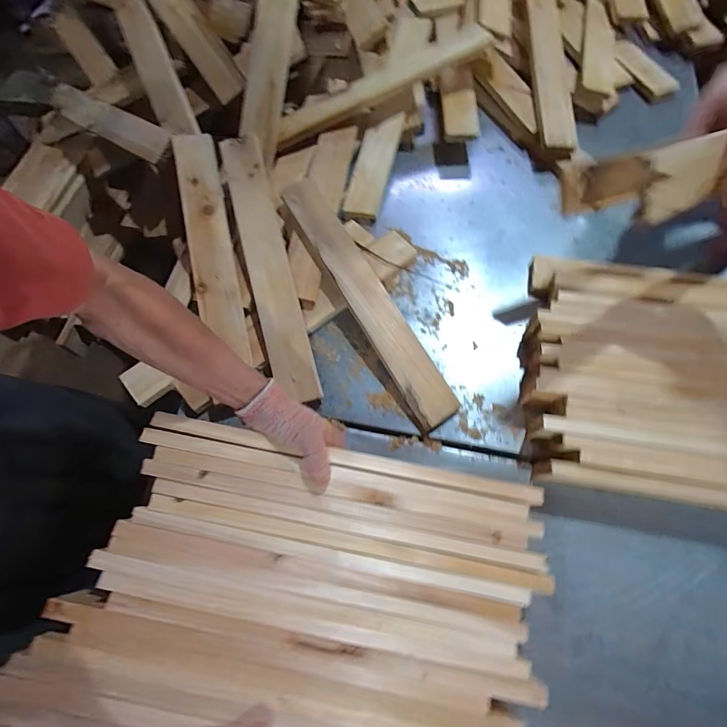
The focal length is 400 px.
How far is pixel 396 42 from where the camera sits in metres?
0.879

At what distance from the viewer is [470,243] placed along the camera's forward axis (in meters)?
0.760

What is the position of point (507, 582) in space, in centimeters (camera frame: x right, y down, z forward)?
(17.2, 26.2, 47.5)

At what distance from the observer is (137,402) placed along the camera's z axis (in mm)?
637

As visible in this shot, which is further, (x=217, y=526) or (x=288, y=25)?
(x=288, y=25)

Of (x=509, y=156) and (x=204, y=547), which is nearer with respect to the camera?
(x=204, y=547)

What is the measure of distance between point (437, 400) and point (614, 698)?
0.422 metres

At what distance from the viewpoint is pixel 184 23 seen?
77.7 cm

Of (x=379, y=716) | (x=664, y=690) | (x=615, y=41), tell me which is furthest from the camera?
(x=615, y=41)

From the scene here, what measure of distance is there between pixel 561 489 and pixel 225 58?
3.207 ft

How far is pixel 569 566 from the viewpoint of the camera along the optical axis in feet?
1.768

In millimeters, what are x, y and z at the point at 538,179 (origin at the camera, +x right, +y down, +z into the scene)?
(358, -376, 811)

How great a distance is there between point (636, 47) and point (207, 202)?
1126 mm

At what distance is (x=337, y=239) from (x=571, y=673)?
70.2 centimetres

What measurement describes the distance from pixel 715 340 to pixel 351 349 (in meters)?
0.555

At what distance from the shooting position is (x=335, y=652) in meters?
0.443

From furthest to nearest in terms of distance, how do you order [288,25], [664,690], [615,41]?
[615,41]
[288,25]
[664,690]

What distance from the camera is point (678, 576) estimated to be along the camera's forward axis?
0.535 meters

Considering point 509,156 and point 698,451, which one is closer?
point 698,451

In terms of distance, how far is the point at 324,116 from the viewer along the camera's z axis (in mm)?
801

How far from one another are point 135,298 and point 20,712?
442 mm

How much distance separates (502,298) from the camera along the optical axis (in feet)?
2.342

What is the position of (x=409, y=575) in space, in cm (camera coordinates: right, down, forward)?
(5.5, 25.3, 47.2)
